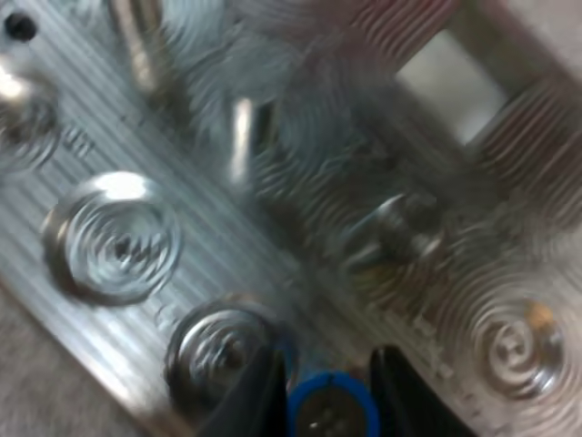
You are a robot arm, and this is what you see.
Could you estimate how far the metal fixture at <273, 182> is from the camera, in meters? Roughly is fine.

0.18

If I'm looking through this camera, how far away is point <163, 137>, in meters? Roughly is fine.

0.18

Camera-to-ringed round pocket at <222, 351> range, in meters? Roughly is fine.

0.17

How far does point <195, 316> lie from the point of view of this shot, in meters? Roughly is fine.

0.17

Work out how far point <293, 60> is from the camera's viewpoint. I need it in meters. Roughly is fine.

0.19

